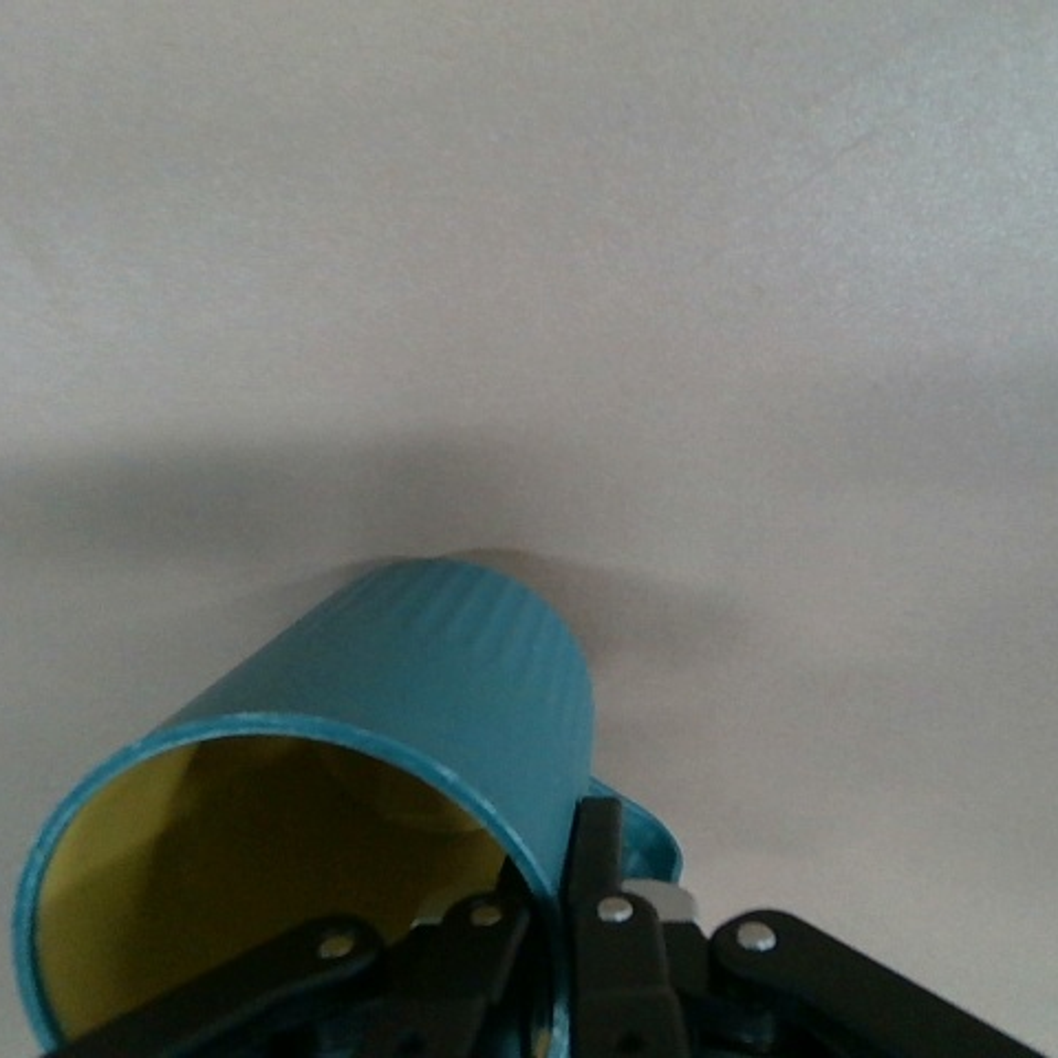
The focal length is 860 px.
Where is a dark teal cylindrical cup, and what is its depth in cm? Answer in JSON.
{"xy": [397, 748], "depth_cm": 11.7}
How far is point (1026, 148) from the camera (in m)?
0.206
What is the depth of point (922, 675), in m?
0.237
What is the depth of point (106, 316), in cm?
21.2
